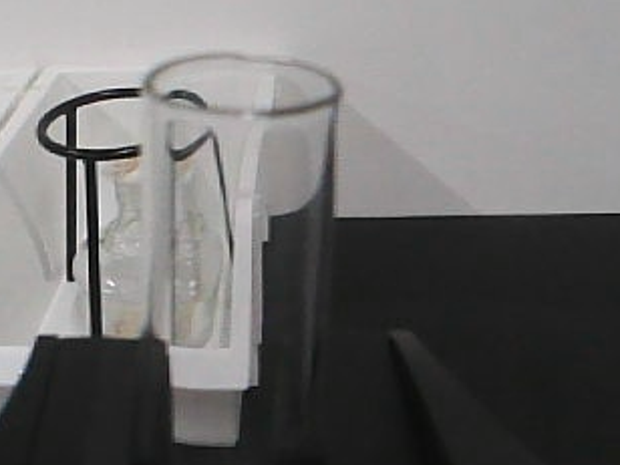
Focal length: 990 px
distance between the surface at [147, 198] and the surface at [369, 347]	41.4cm.
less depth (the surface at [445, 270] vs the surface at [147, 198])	The surface at [147, 198].
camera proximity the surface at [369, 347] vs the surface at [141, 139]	The surface at [369, 347].
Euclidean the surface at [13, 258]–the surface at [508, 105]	30.7cm.
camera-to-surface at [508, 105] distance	61.7cm.
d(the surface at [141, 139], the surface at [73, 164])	4.6cm.
